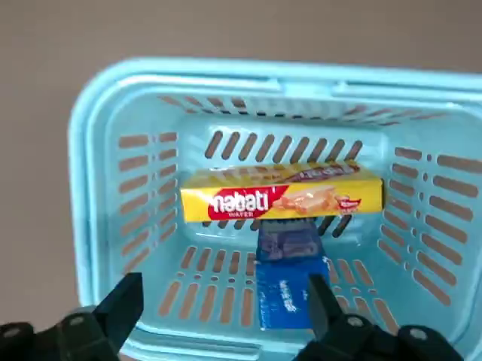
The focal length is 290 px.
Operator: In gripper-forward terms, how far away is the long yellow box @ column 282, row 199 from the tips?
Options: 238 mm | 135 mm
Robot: 135 mm
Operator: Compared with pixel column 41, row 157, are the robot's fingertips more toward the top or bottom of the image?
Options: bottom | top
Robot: bottom
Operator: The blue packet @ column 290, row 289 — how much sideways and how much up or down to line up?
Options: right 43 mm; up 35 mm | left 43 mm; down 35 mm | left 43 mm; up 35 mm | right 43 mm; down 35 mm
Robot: right 43 mm; down 35 mm
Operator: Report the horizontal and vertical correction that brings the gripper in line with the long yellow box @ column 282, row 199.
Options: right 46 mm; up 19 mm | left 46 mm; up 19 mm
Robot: right 46 mm; up 19 mm
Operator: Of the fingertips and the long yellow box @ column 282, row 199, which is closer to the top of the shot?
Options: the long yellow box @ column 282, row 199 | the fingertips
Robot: the long yellow box @ column 282, row 199
